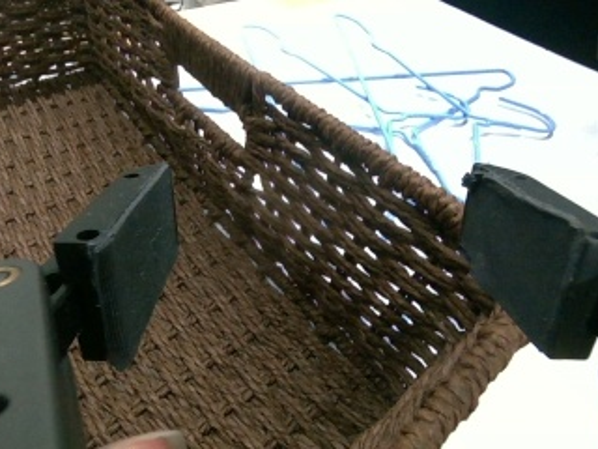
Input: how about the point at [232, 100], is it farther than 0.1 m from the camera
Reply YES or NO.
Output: YES
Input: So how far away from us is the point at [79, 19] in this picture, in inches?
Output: The depth is 12.9 in.
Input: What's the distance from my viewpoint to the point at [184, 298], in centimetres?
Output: Looks like 22.7 cm.
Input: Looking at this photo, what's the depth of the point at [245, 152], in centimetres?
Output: Roughly 21.7 cm.
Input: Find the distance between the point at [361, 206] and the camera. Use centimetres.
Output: It's about 16.9 cm away.
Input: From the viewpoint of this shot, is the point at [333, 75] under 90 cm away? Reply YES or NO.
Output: YES
